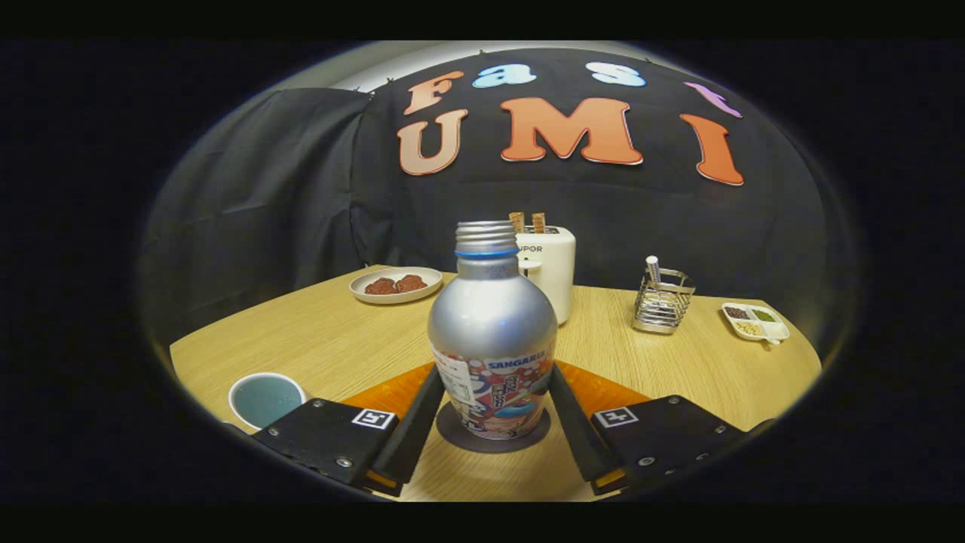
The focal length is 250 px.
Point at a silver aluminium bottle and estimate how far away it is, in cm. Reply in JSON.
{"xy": [490, 317], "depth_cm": 10.1}
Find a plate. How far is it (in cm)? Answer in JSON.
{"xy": [396, 299], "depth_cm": 46.3}
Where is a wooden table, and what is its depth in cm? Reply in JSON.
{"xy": [317, 332], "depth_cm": 34.5}
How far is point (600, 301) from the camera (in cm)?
45.2
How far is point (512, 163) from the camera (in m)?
0.641
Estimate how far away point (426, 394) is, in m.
0.107
